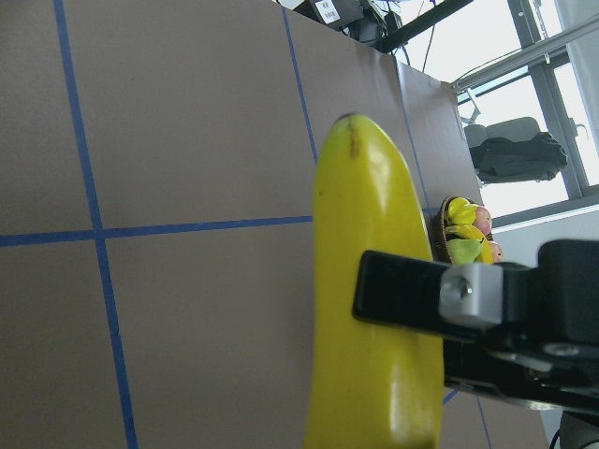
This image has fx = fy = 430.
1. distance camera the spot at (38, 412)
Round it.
About 37 cm
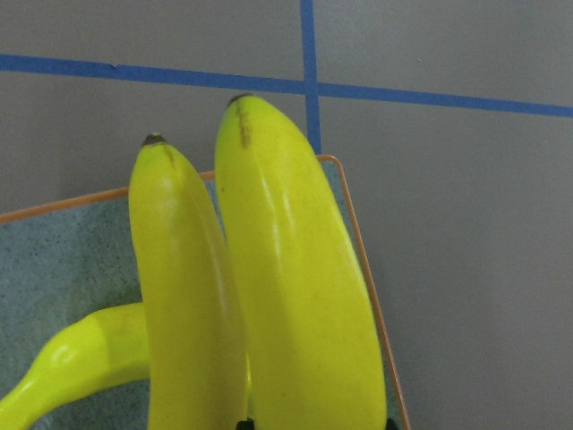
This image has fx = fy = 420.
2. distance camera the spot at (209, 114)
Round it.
About 28 cm
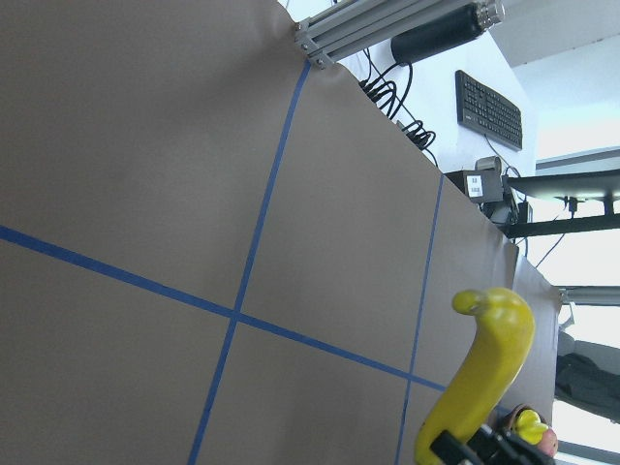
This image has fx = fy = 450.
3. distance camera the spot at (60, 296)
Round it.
About 39 cm
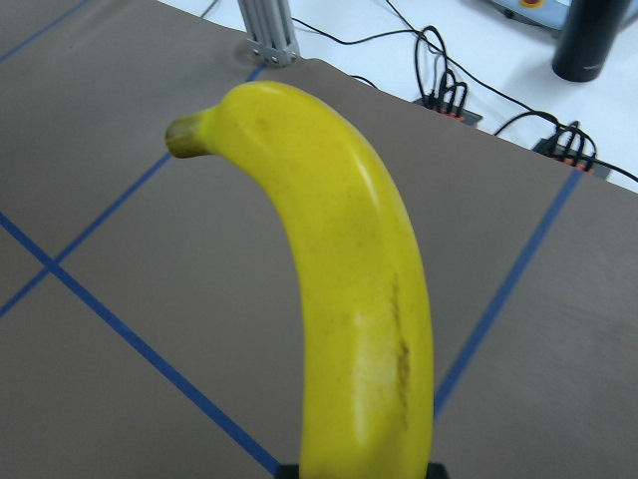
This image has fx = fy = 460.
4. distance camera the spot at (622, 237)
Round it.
About 42 cm
